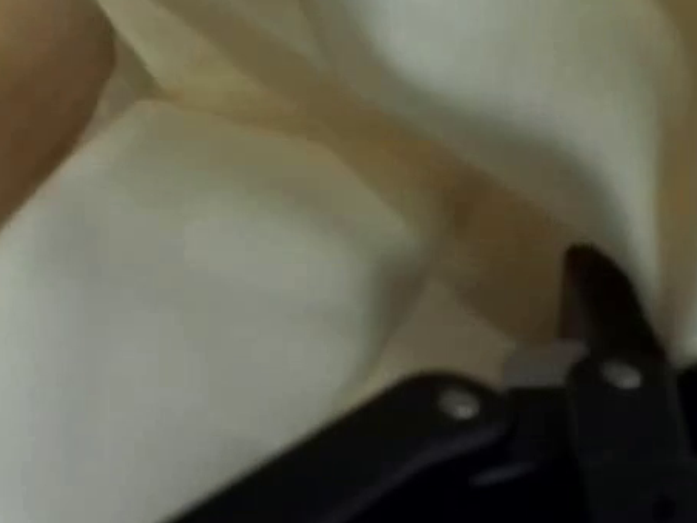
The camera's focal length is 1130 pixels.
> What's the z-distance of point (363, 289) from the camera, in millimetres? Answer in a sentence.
The camera is 209 mm from point (363, 289).
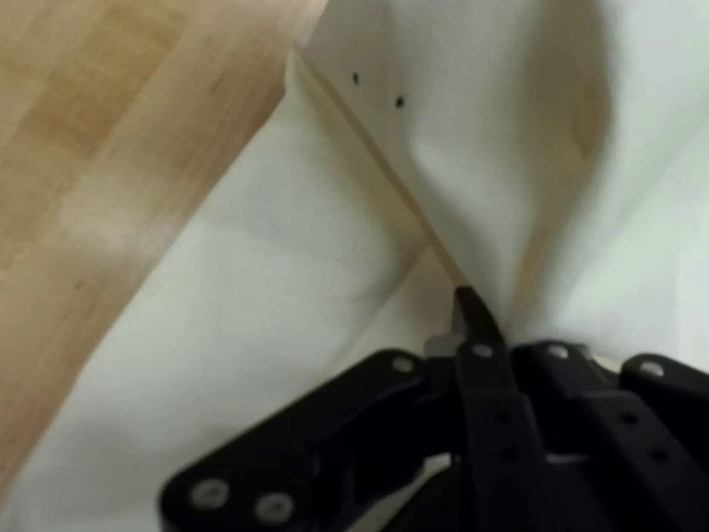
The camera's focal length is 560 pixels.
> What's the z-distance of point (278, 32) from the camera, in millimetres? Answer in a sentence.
The camera is 234 mm from point (278, 32).
